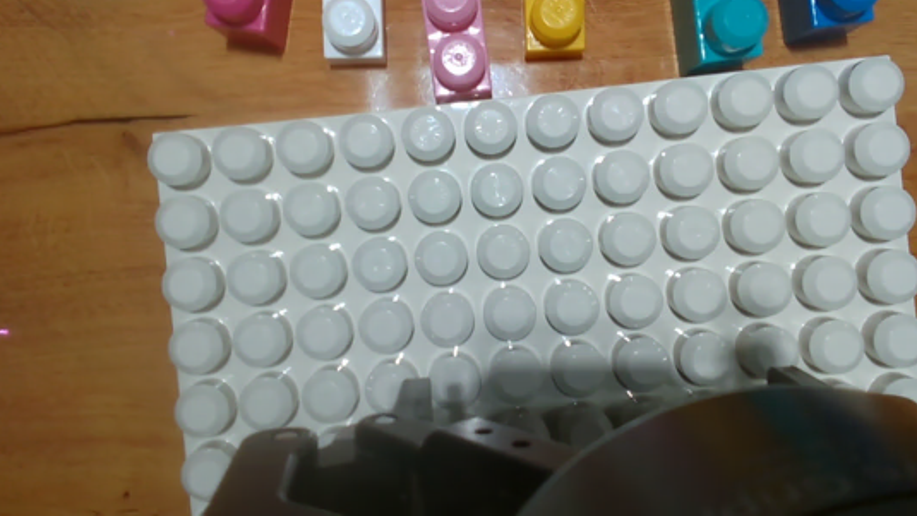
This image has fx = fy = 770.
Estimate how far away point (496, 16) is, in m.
0.425
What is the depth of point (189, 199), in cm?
39.1
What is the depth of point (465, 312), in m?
0.394
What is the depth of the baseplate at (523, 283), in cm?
39.3
